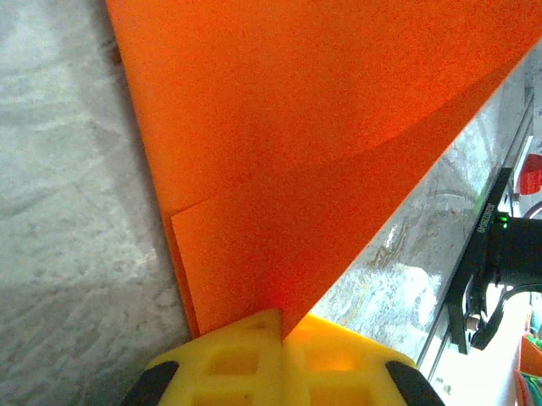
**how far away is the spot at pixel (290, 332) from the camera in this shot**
The camera is 7.4 centimetres from the spot at pixel (290, 332).

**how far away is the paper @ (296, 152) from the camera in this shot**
The camera is 8.8 centimetres from the paper @ (296, 152).

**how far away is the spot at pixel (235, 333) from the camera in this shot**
The camera is 7.5 centimetres from the spot at pixel (235, 333).

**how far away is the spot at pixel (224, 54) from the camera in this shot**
The camera is 7.3 centimetres from the spot at pixel (224, 54).

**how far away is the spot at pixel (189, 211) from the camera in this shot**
The camera is 7.3 centimetres from the spot at pixel (189, 211).

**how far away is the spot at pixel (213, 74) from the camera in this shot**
The camera is 7.2 centimetres from the spot at pixel (213, 74).

